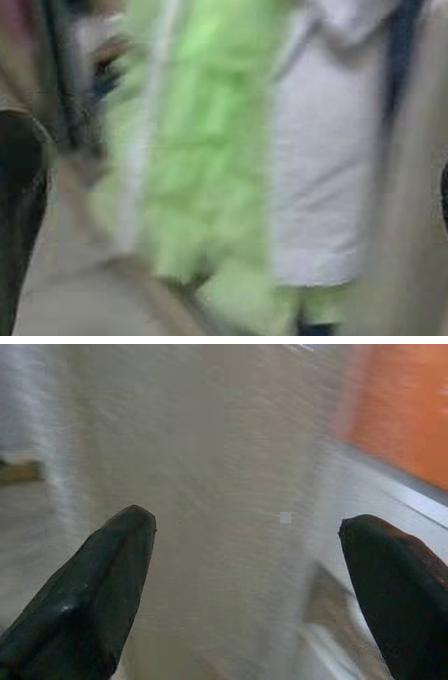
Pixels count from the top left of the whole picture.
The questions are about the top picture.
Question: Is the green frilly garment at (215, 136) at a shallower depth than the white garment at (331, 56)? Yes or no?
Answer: no

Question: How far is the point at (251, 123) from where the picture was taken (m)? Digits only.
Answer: 0.644

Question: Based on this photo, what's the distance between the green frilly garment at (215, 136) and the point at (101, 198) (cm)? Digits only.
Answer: 26.3

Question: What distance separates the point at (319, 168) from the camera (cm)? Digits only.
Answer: 58.6

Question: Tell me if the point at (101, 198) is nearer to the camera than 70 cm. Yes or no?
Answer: no

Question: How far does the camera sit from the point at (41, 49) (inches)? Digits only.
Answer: 41.4

